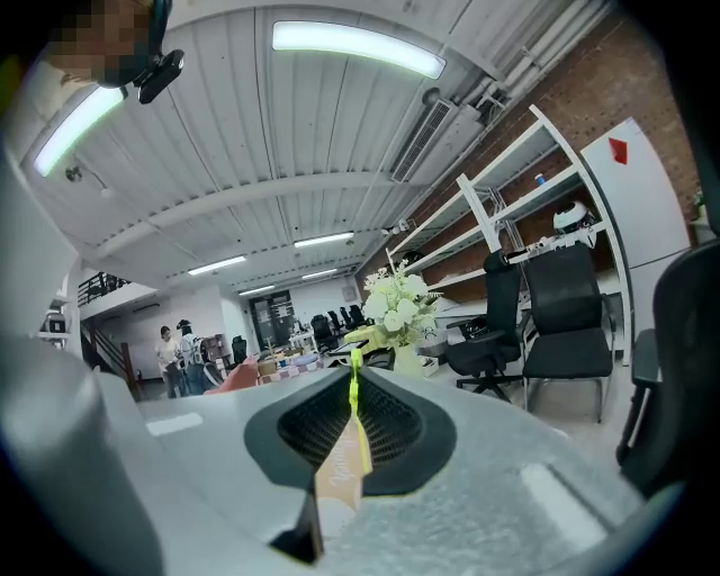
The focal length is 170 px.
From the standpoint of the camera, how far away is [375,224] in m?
4.103

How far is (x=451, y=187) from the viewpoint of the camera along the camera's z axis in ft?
7.236

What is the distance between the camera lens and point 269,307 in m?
4.898

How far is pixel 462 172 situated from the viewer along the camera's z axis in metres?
1.944

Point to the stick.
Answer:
(353, 387)

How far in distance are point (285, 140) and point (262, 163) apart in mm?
410

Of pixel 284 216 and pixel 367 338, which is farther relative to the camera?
pixel 284 216

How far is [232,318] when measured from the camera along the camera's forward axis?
431.9cm

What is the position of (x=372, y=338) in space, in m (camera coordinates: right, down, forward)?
(0.197, 0.653, 2.004)

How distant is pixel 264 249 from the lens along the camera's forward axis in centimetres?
359.8

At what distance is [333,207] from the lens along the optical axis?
2.957 metres

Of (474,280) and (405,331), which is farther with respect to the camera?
(474,280)

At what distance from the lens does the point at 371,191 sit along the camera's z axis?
2.794m

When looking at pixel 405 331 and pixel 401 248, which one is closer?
pixel 405 331

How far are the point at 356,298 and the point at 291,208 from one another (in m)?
3.653

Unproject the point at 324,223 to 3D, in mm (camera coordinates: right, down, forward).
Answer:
(-670, -1275, 3405)

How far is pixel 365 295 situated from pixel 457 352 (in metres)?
4.415

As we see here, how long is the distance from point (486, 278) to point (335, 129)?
7.120 feet
